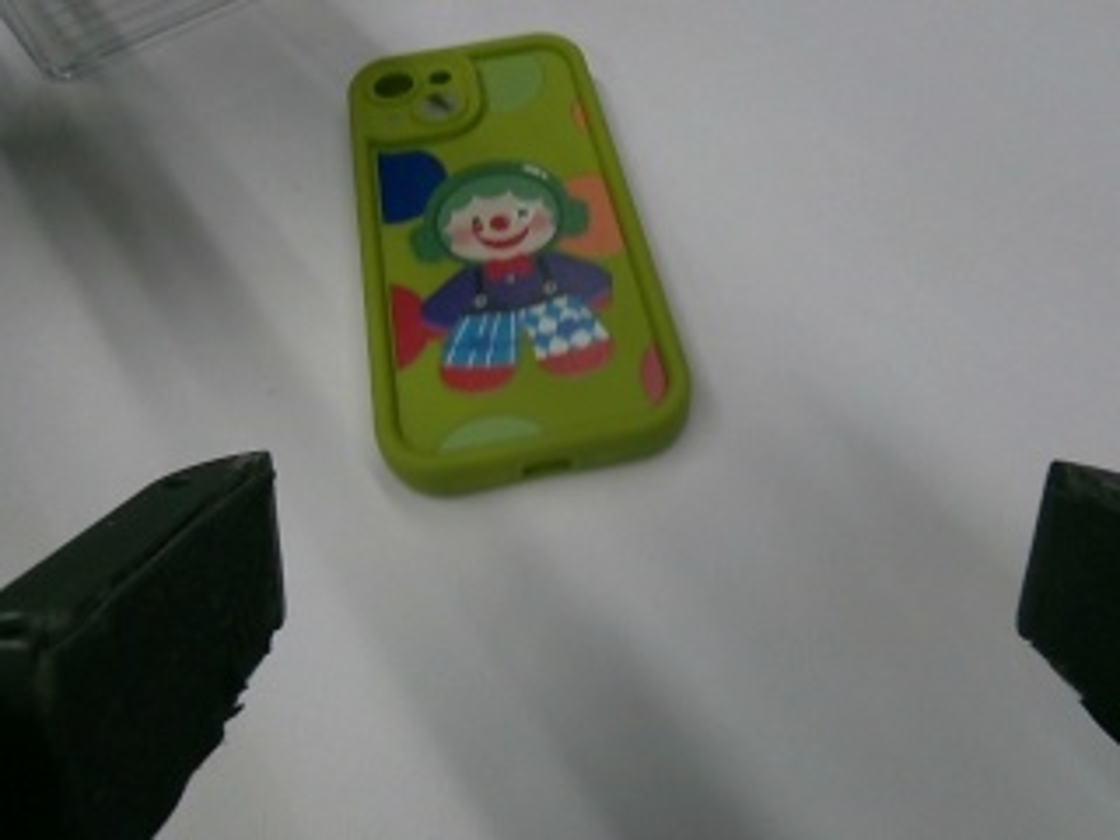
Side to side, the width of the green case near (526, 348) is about 7.4cm.
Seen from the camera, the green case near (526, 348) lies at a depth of 18.8cm.
